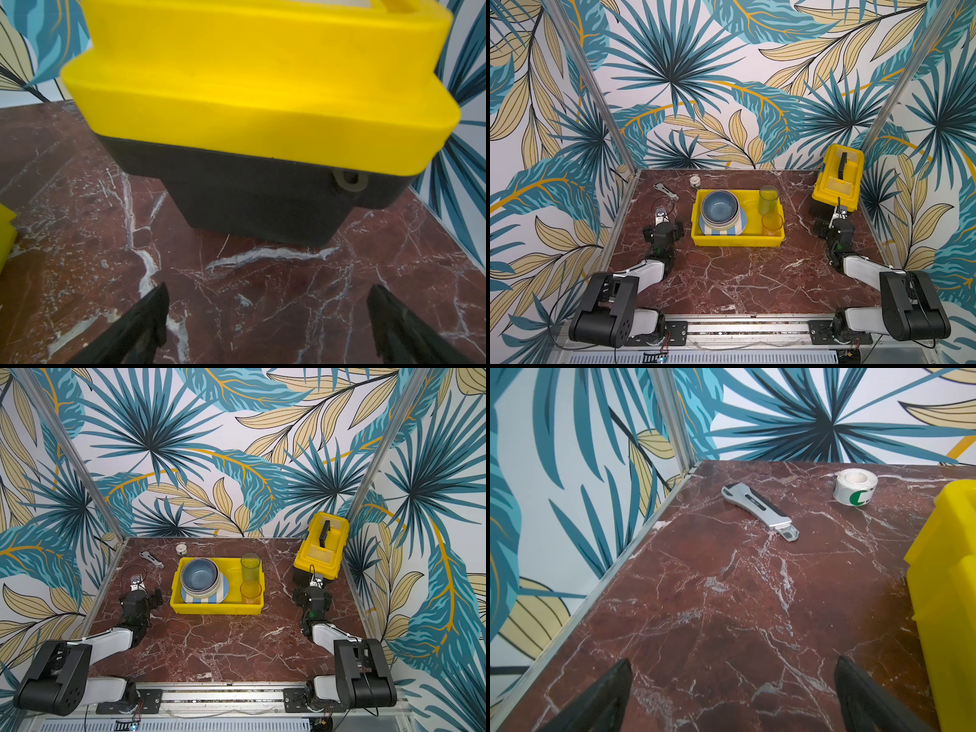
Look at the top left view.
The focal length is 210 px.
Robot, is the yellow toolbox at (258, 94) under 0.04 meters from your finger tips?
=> No
